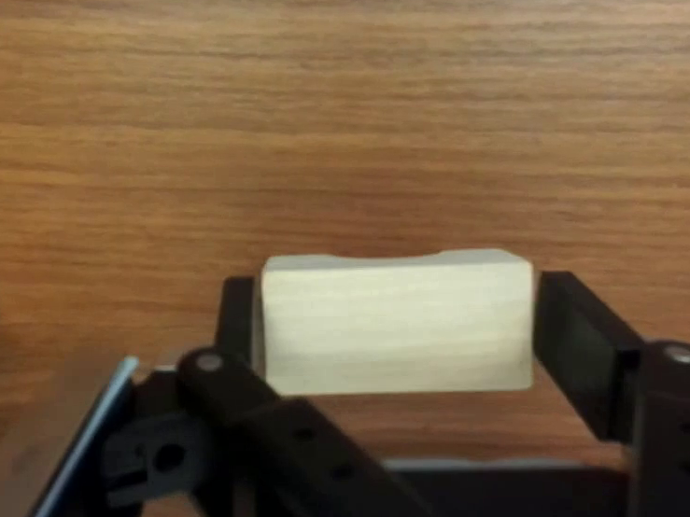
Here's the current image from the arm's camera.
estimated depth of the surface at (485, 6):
0.18 metres.
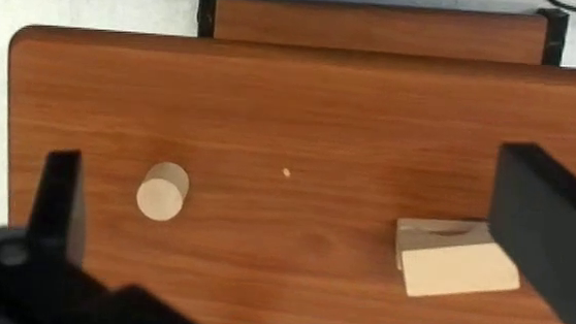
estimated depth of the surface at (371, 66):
0.48 metres.
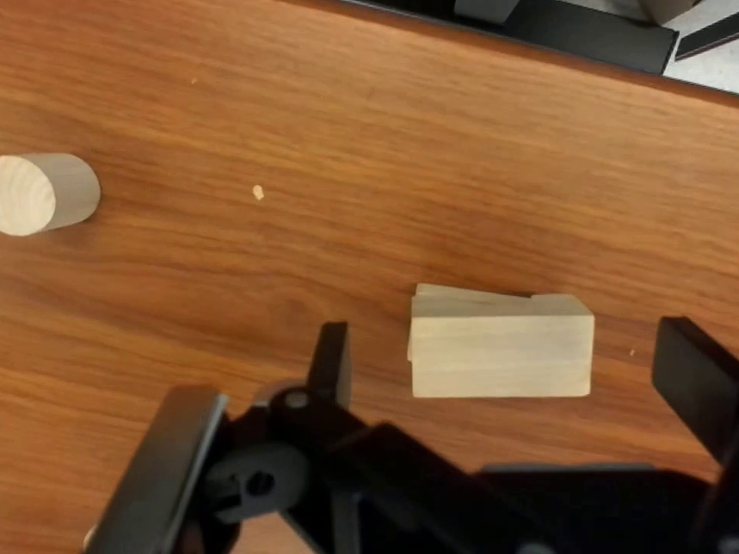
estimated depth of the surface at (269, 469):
0.11 metres.
